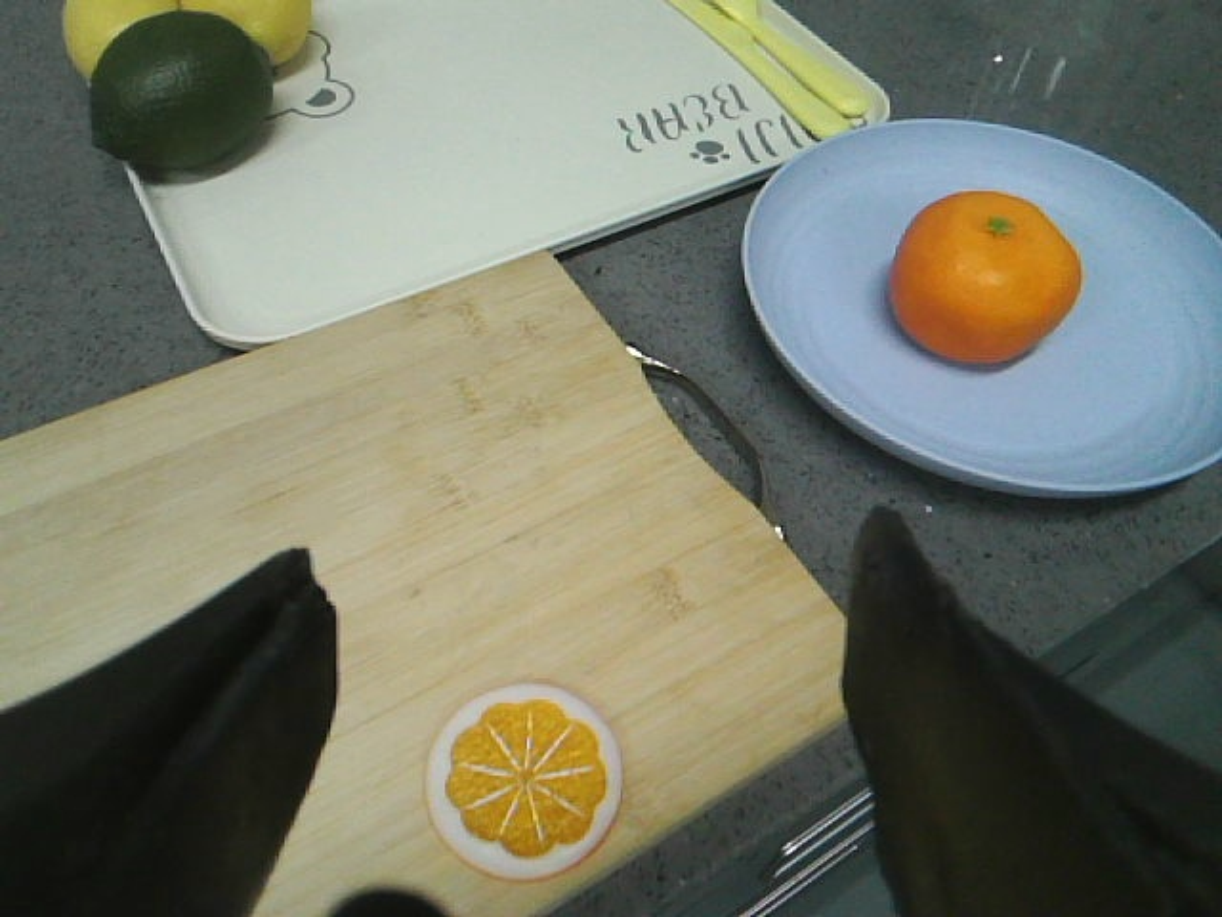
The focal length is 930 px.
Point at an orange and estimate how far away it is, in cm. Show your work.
Location: (986, 276)
Opposite edges: (916, 341), (1044, 213)
Apparent size = √((1044 - 916)² + (341 - 213)²) = 181 px
Actual size ≈ 7.1 cm
Distance = focal length · actual size / apparent size = 930 · 7.1 / 181 = 36.5 cm
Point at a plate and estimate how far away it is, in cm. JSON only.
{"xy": [1110, 409], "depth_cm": 39.8}
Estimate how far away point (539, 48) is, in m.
0.549
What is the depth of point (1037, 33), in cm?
58.1
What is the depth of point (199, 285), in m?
0.418
